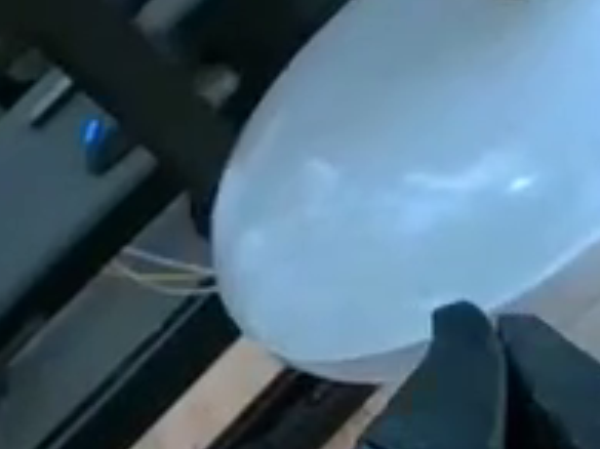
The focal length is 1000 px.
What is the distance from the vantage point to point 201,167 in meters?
0.559

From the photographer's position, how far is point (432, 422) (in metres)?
0.077

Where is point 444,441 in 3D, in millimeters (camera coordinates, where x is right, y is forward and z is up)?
(11, 74, -16)

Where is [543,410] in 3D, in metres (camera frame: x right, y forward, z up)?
(0.020, 0.081, -0.015)

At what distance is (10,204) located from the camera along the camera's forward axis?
3.561ft

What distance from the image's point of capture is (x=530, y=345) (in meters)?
0.094

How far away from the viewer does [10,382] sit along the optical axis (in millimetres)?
3211

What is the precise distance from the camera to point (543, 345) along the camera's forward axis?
0.307ft

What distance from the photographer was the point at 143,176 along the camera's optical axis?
895 mm

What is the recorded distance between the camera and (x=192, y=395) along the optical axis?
2.663 ft

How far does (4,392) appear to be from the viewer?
3194mm
